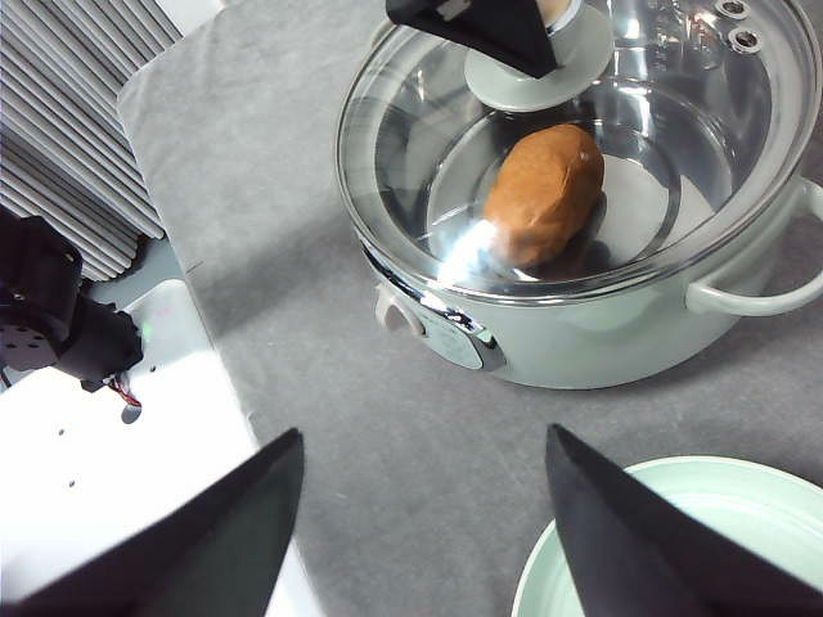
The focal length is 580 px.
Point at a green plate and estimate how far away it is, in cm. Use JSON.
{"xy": [720, 516], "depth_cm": 31.2}
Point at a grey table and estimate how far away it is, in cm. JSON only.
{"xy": [336, 426], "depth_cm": 41.3}
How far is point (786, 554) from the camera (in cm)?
29.7
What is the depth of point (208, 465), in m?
0.431
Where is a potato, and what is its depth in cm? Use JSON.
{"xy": [547, 193], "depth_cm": 32.0}
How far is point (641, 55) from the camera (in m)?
0.352
